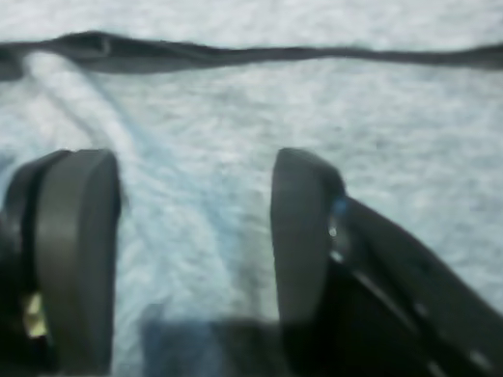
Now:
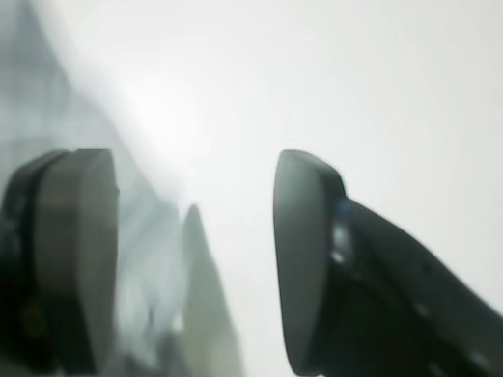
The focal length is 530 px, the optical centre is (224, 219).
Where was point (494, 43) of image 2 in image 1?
out of view
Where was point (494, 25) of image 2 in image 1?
out of view
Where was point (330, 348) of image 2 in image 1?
on the gripper
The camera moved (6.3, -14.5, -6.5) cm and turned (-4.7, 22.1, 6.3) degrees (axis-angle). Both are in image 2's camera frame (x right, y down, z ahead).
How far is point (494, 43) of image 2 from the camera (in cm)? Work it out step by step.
In image 1: out of view, so can't triangulate
Depth by eye ≈ 20.2 cm
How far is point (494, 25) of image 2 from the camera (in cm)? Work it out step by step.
In image 1: out of view, so can't triangulate
Depth by eye ≈ 20.2 cm
